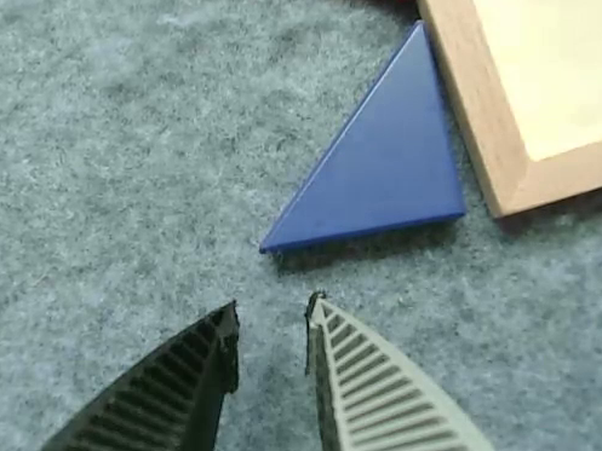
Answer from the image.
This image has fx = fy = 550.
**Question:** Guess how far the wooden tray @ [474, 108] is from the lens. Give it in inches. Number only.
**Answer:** 5.0

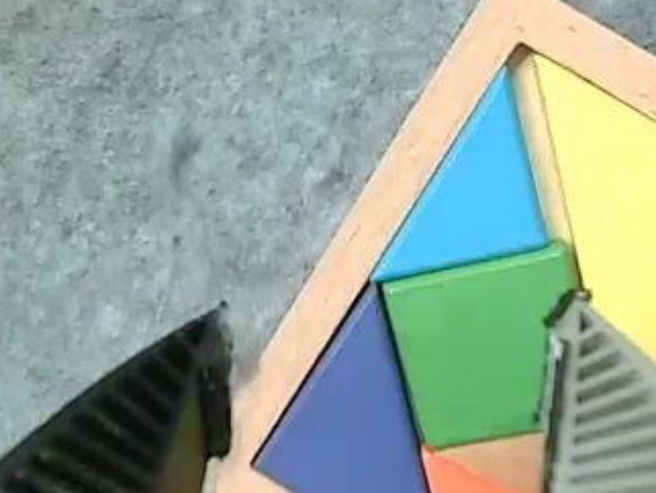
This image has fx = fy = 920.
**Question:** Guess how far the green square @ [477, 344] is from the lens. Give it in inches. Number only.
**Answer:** 7.1

